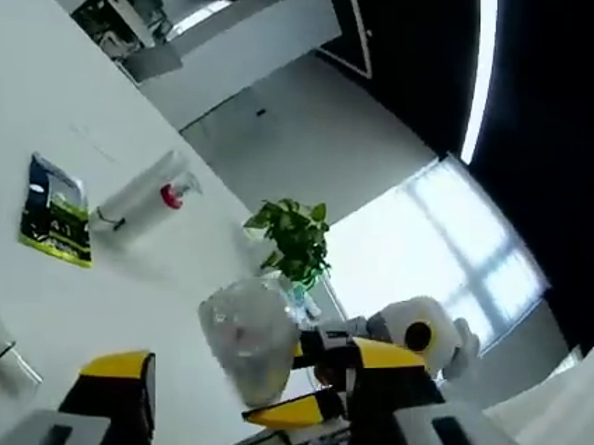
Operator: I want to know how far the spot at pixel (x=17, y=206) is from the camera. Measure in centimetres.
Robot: 22.8 centimetres.
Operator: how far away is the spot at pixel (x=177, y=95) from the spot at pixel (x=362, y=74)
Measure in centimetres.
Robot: 232.9 centimetres.
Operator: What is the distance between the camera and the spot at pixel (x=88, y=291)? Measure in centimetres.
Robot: 29.4 centimetres.
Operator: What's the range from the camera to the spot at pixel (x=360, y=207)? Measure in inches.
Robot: 109.1 inches.
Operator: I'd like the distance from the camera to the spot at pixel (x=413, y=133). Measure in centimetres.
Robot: 297.3 centimetres.
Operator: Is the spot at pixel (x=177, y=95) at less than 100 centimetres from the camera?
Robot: Nope.
